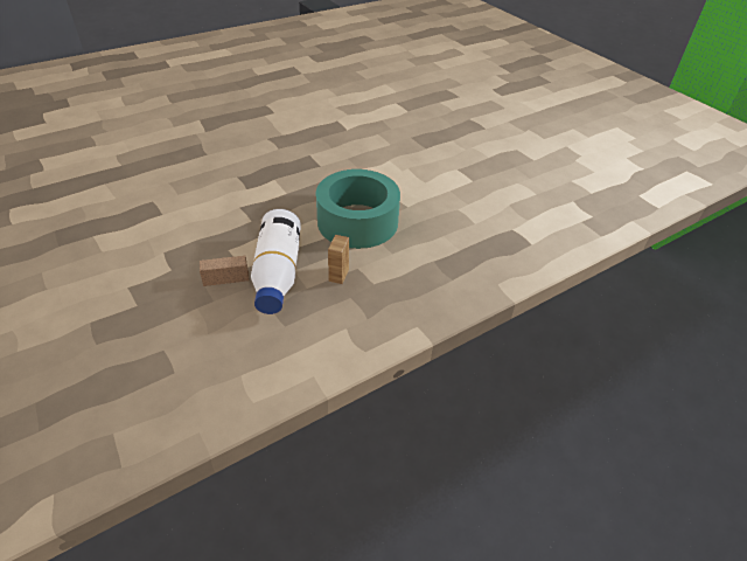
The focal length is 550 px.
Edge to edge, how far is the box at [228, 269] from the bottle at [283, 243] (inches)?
0.3 in
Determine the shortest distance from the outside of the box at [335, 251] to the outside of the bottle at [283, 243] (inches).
1.5 in
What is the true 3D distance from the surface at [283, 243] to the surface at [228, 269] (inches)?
2.8 in
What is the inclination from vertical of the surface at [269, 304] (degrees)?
0 degrees
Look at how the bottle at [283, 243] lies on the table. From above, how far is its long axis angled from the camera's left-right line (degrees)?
89 degrees
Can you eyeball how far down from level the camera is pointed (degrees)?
45 degrees
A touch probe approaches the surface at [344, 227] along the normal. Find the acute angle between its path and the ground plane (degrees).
0 degrees
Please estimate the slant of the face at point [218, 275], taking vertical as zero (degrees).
1 degree
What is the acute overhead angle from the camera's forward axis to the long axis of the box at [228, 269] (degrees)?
76 degrees
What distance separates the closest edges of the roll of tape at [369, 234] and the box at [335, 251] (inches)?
1.5 in
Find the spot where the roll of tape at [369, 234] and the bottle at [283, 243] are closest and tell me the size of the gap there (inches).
1.1 in
